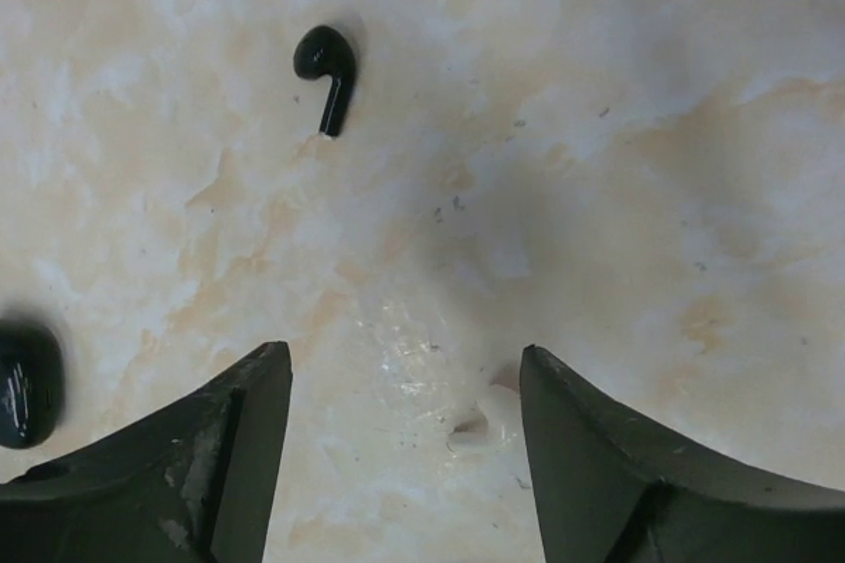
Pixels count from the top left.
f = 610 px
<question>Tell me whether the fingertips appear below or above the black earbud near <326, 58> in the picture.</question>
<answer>below</answer>
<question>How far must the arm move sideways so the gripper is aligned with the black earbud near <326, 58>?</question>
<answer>left by 2.1 centimeters</answer>
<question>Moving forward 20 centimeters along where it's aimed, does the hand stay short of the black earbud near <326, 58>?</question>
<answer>no</answer>
